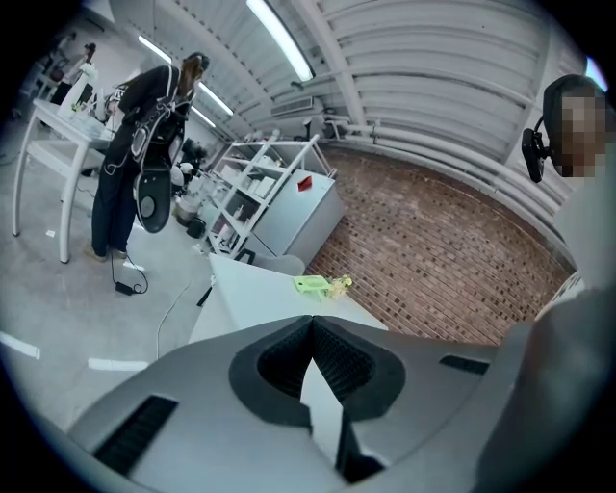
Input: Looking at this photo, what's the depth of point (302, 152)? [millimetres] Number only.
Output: 1473
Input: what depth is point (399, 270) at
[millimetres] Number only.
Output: 1316
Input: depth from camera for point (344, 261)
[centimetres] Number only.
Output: 161
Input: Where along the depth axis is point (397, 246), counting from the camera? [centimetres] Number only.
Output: 139
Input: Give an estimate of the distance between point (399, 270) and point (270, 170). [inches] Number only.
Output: 74
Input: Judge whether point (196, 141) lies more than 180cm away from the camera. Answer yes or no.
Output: Yes
